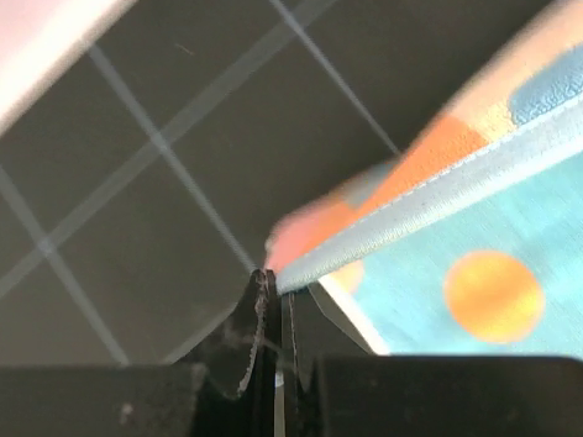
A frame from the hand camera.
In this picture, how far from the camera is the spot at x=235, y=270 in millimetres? 281 millimetres
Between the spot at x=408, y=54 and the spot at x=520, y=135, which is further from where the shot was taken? the spot at x=408, y=54
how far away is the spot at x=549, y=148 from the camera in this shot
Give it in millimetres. 131 millimetres
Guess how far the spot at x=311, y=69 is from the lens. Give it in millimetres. 268 millimetres
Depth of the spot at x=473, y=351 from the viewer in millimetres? 255 millimetres
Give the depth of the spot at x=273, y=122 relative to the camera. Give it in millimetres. 274 millimetres
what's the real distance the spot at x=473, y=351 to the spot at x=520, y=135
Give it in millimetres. 155 millimetres
